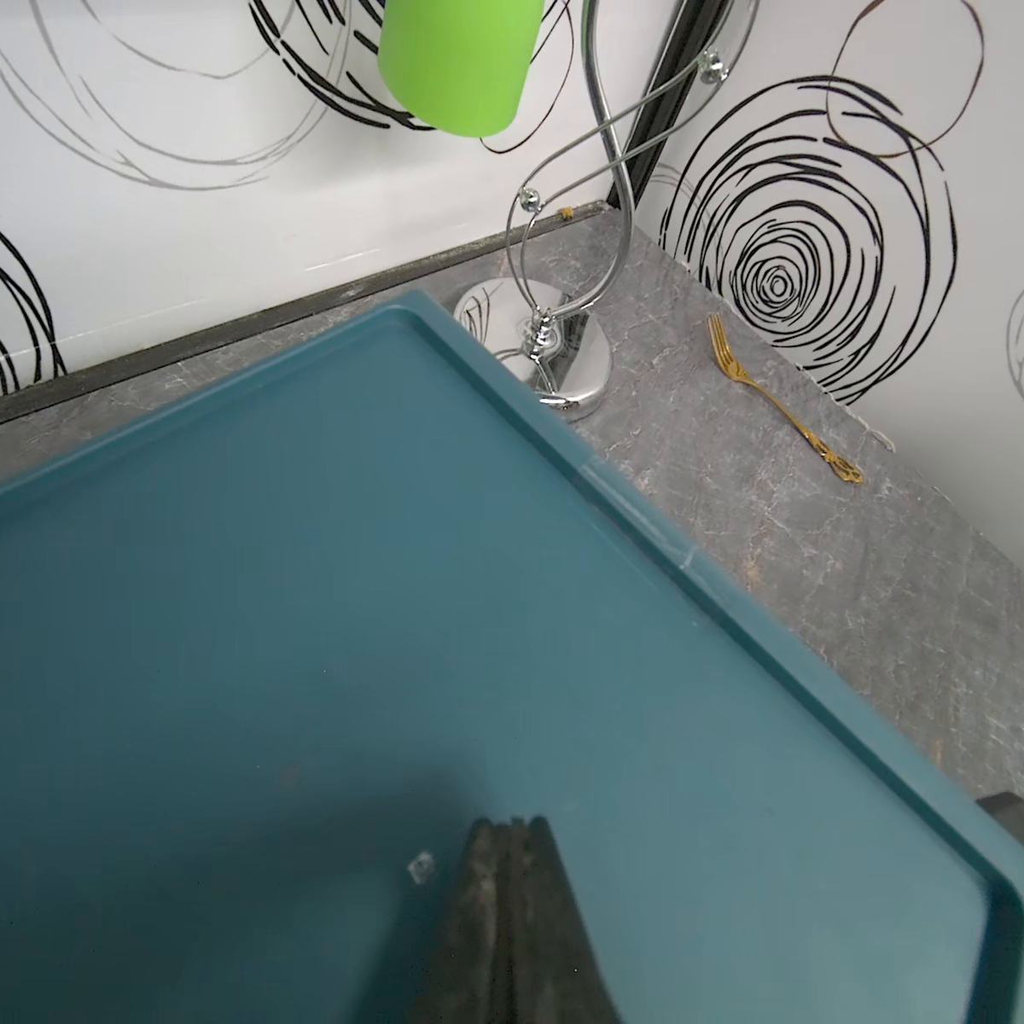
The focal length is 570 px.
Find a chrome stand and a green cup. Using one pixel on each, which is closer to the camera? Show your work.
Chrome stand: pixel (526, 322), depth ~ 49.6 cm
Green cup: pixel (457, 48), depth ~ 28.7 cm
Depths: 28.7 < 49.6
Closer to the camera: green cup
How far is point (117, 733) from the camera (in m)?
0.109
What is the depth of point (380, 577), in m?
0.126
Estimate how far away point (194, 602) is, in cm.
12.1
